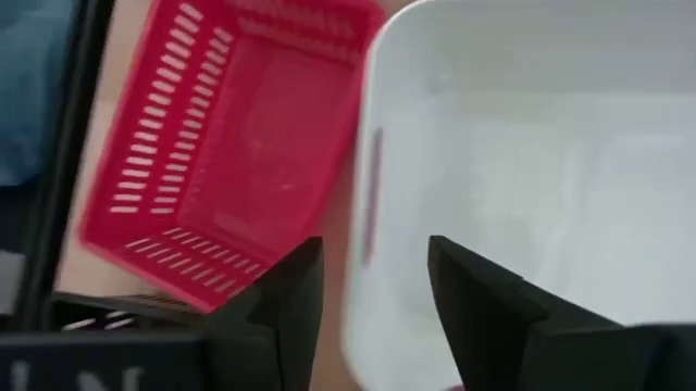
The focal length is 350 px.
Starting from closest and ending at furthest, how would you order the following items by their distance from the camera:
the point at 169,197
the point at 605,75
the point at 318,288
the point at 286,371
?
1. the point at 286,371
2. the point at 318,288
3. the point at 605,75
4. the point at 169,197

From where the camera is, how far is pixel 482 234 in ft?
0.593

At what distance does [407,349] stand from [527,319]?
137mm

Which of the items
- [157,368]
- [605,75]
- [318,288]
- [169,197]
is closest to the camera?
[157,368]

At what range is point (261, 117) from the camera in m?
0.212

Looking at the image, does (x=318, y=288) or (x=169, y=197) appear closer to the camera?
(x=318, y=288)

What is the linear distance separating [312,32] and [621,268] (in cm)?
19.6

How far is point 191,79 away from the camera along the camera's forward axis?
204mm

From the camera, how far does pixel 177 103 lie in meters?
0.201

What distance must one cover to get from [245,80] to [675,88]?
0.728 ft

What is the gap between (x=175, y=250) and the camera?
0.195 metres

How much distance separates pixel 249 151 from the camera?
0.214m

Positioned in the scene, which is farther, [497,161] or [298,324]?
[497,161]

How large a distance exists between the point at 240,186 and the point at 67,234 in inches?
5.53

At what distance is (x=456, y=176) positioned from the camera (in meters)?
0.184

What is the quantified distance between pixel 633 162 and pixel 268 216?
189 millimetres

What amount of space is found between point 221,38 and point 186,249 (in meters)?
0.127

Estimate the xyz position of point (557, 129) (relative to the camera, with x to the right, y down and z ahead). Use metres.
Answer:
(0.103, -0.033, 0.173)

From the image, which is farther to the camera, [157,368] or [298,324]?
[298,324]

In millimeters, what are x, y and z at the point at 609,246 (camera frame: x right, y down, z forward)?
(125, 23, 167)

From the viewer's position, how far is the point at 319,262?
3.42 inches

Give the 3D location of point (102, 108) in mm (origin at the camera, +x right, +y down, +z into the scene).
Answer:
(-169, -61, 242)

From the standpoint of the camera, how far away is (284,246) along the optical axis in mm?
207
